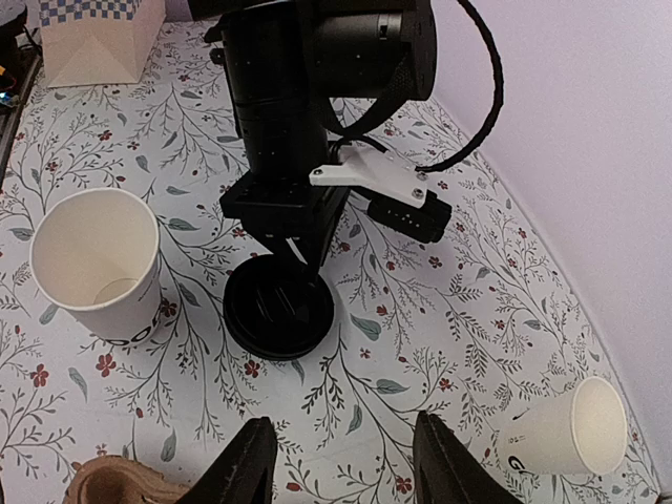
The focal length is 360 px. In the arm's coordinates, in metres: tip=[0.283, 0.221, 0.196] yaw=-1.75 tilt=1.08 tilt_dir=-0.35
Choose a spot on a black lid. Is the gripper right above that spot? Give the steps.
Black lid: pixel (278, 314)
Going straight down, the gripper lands at: (265, 454)
Error right in the image ≈ 0.002 m
Error up in the image ≈ 0.113 m
Image right, in the arm's axes = (cos(yaw), sin(yaw)) = (cos(-1.75), sin(-1.75)) = (-0.178, -0.984)
Image up, in the arm's axes = (-sin(yaw), cos(yaw)) = (0.984, -0.178)
Move = error right × image right + error up × image up = 0.002 × (-0.178, -0.984) + 0.113 × (0.984, -0.178) = (0.111, -0.022) m
Target = tip + move = (0.283, 0.221) + (0.111, -0.022) = (0.394, 0.199) m
Length of the move = √(0.111² + (-0.022)²) = 0.113 m
Lined up (within 0.02 m)? 0.113 ≥ 0.02, so no
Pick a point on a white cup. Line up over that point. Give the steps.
White cup: pixel (574, 435)
Going straight down, the gripper lands at: (265, 454)
Error right in the image ≈ 0.212 m
Error up in the image ≈ -0.010 m (as if seen from straight overhead; perspective puts the point's pixel above the landing spot)
Image right, in the arm's axes = (cos(yaw), sin(yaw)) = (cos(-1.75), sin(-1.75)) = (-0.178, -0.984)
Image up, in the arm's axes = (-sin(yaw), cos(yaw)) = (0.984, -0.178)
Move = error right × image right + error up × image up = 0.212 × (-0.178, -0.984) + (-0.010) × (0.984, -0.178) = (-0.048, -0.207) m
Target = tip + move = (0.283, 0.221) + (-0.048, -0.207) = (0.235, 0.014) m
Length of the move = √((-0.048)² + (-0.207)²) = 0.212 m
Lined up already (within 0.02 m)? 0.212 ≥ 0.02, so no
